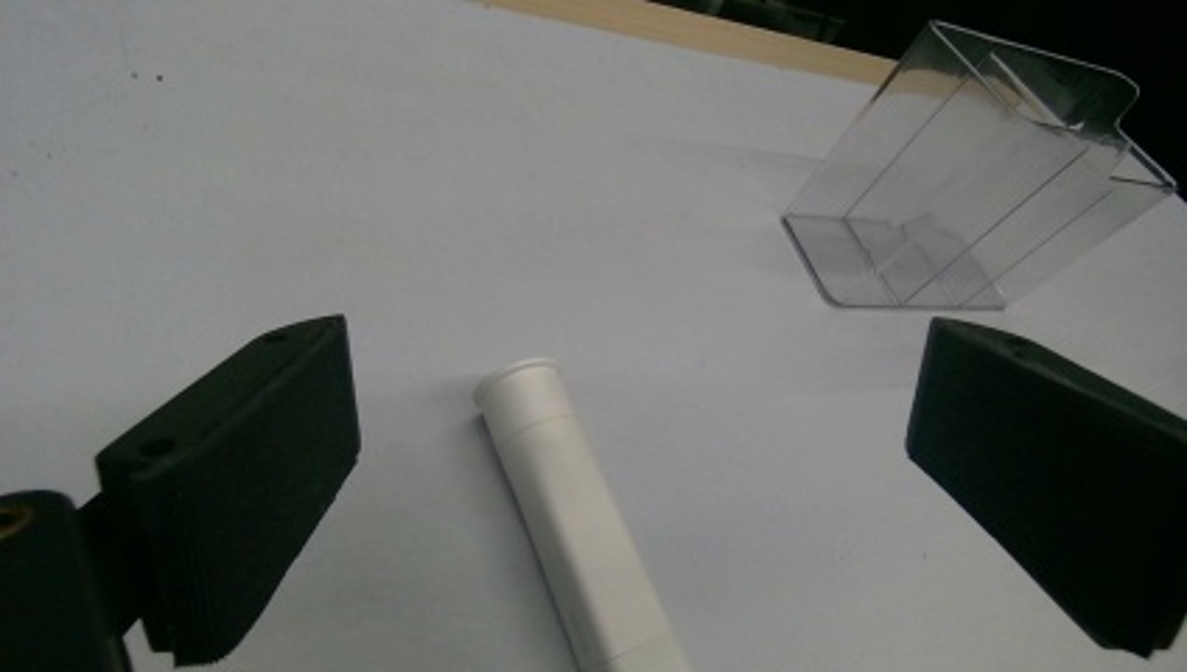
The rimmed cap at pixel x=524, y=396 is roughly 1 inch across.
